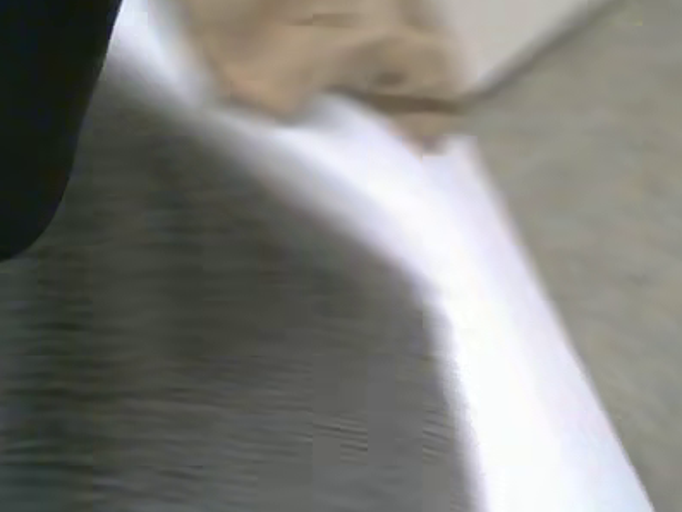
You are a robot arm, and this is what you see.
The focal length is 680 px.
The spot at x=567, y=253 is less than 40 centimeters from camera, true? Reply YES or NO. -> NO
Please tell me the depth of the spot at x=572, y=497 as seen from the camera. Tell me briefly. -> It's 47.5 centimeters away.
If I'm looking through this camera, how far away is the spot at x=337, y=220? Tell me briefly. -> Its depth is about 42.5 centimeters.
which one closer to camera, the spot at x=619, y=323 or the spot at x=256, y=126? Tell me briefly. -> The spot at x=256, y=126.
